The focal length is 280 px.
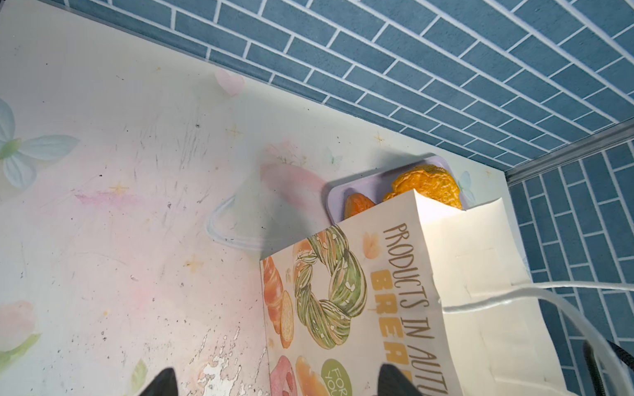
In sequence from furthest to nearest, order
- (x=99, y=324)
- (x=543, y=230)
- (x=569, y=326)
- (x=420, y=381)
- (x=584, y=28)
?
(x=543, y=230) > (x=569, y=326) > (x=584, y=28) > (x=99, y=324) > (x=420, y=381)

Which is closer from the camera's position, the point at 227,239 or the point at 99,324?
the point at 99,324

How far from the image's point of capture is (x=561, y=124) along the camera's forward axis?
30.33 inches

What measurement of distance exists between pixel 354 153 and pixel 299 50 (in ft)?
0.717

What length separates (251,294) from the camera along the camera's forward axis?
38.7 cm

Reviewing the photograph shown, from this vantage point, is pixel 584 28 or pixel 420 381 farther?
pixel 584 28

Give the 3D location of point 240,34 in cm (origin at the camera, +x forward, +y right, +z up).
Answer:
(48.9, -13.9, 26.7)

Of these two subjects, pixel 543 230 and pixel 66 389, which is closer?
pixel 66 389

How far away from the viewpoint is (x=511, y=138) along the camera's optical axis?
2.644ft

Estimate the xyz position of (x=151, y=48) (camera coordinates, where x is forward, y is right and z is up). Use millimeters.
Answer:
(439, -277, 233)

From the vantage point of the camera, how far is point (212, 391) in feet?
1.043

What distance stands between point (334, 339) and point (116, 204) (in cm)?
31.3

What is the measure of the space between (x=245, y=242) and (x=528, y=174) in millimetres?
874

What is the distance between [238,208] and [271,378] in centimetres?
23.0

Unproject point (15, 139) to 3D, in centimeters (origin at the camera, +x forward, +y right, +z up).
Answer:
(29.7, -37.4, 7.0)

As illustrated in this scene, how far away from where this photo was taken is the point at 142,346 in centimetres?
29.5

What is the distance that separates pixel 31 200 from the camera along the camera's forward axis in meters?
0.285

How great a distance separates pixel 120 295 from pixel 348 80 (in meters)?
0.536

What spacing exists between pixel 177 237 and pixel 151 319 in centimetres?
10.1

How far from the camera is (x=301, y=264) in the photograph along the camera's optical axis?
0.307 metres

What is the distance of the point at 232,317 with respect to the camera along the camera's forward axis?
36.1 centimetres

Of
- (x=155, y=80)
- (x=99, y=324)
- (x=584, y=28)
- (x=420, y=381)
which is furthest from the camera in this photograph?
(x=584, y=28)

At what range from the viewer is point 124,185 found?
345mm
